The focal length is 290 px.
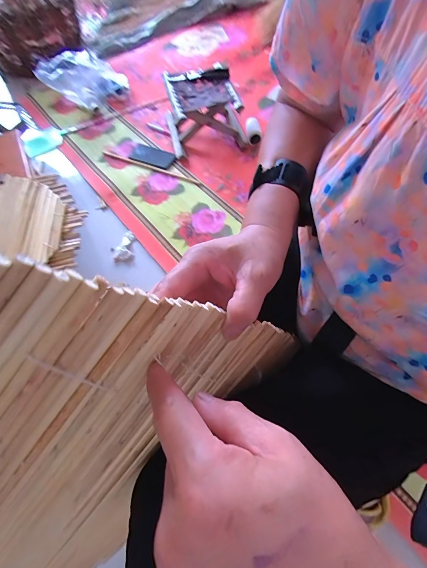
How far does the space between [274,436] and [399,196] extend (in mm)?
172

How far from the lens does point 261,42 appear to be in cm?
133.7

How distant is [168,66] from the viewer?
4.212 feet

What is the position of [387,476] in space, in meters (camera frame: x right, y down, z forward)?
(0.169, 0.187, 0.288)

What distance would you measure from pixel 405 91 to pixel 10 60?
1.526 meters

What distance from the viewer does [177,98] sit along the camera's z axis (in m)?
0.910

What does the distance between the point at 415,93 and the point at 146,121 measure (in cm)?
113.8

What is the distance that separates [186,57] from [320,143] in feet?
4.376

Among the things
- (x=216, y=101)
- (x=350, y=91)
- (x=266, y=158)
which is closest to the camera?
(x=350, y=91)

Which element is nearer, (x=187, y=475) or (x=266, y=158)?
(x=187, y=475)

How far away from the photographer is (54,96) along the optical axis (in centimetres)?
115.9

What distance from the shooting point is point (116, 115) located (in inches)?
43.84

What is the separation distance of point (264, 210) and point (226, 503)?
224 millimetres

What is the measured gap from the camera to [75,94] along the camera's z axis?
1058 millimetres

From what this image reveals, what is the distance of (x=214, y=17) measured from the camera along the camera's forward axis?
4.702 feet

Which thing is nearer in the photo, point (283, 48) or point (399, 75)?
point (399, 75)

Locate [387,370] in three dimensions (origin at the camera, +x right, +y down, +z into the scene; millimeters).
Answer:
(174, 86, 292)

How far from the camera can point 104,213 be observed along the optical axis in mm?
913

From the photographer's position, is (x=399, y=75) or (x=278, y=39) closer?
(x=399, y=75)

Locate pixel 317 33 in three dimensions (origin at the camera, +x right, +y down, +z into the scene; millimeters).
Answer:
(82, -198, 225)

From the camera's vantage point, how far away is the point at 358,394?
1.042 ft

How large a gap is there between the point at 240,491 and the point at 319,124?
0.355 m

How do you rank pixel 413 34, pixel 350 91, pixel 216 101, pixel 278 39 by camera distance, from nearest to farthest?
pixel 413 34 < pixel 350 91 < pixel 278 39 < pixel 216 101
